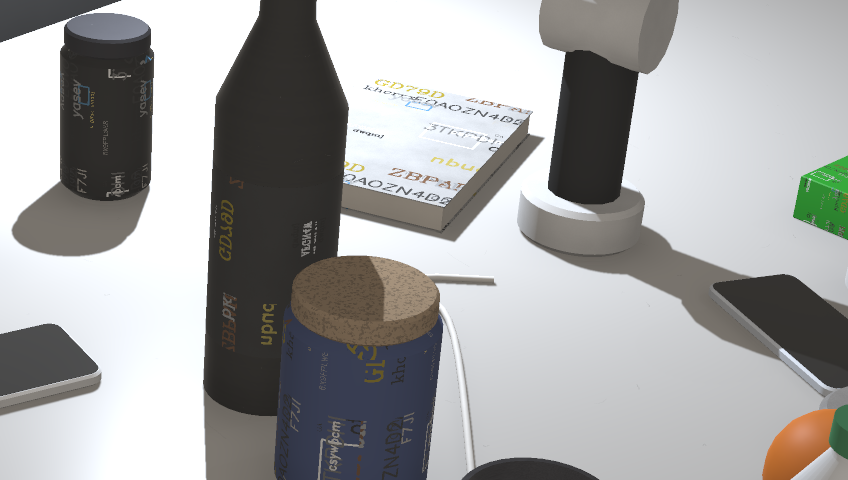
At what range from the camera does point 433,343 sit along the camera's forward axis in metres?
0.935

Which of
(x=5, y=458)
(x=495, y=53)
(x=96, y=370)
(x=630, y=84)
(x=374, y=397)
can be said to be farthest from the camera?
(x=495, y=53)

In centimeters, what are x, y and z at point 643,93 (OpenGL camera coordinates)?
(20.0, 13.3, -159.9)

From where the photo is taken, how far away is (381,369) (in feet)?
3.008

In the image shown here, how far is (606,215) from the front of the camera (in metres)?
1.270

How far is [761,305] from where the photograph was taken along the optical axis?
1.221 metres

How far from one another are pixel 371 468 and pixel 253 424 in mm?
121

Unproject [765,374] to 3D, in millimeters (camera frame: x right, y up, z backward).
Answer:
(224, -88, -1151)

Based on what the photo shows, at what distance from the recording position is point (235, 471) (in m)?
0.993

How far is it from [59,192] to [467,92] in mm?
415

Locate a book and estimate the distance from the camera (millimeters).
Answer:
(423, 150), 1378 millimeters

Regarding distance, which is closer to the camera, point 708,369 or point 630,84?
point 708,369

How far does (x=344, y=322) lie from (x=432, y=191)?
411 mm

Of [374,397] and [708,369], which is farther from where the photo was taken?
[708,369]

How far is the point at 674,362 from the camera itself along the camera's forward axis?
1154 millimetres

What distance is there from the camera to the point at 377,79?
1.508 m

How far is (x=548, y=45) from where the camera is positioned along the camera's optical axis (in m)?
1.254

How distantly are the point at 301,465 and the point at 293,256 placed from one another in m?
0.124
